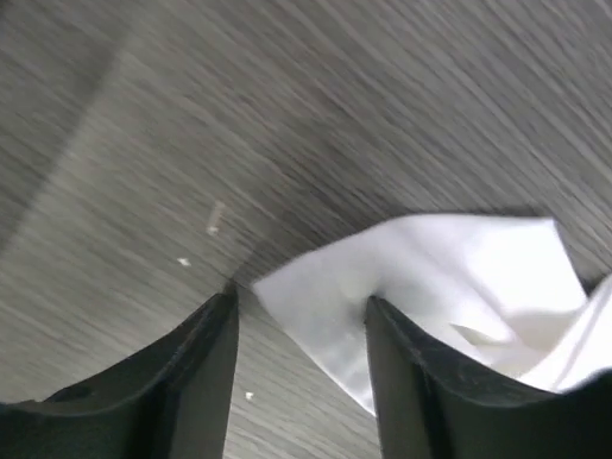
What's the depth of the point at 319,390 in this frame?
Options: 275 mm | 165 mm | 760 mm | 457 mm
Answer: 165 mm
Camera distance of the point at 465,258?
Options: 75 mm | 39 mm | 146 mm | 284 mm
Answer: 146 mm
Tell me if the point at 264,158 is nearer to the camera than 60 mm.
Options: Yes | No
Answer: No
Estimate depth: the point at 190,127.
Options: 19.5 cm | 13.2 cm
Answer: 13.2 cm
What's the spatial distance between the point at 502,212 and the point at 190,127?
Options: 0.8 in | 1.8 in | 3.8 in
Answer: 3.8 in
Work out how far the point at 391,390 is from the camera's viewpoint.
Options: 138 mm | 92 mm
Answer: 92 mm
